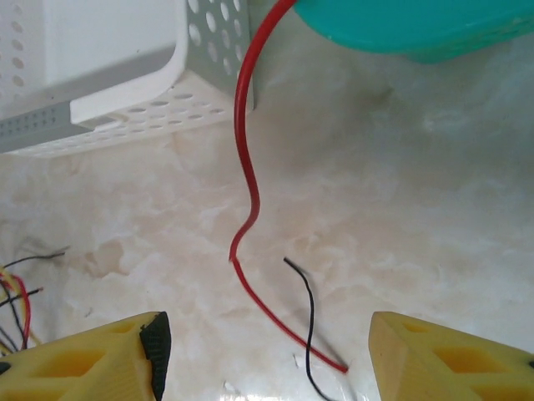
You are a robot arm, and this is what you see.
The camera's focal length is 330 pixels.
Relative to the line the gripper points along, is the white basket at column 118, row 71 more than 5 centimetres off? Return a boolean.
True
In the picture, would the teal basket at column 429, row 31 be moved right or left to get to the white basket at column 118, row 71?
Left
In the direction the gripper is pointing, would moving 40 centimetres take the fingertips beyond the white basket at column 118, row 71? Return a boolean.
True
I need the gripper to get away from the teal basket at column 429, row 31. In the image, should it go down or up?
Down
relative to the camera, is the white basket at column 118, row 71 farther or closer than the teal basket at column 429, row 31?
Farther
